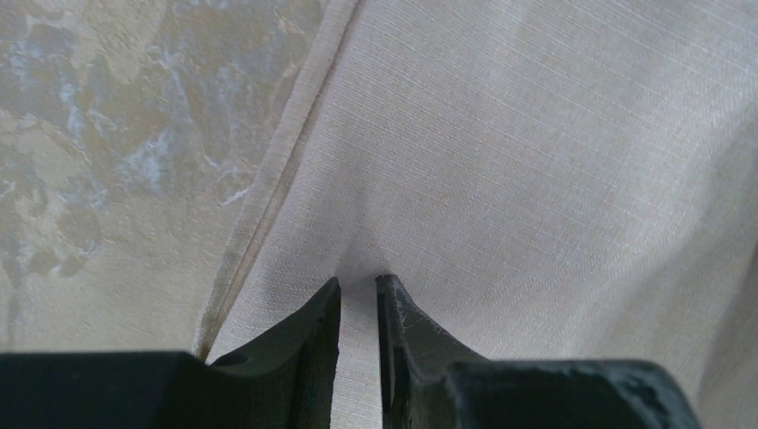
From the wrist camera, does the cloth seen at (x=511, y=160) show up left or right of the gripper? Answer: Pretty sure it's right.
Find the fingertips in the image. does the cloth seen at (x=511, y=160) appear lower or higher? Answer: In the image, the cloth seen at (x=511, y=160) appears higher than the fingertips.
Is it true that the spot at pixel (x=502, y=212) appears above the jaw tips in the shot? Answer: Yes.
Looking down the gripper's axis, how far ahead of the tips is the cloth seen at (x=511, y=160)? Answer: About 0.031 m.
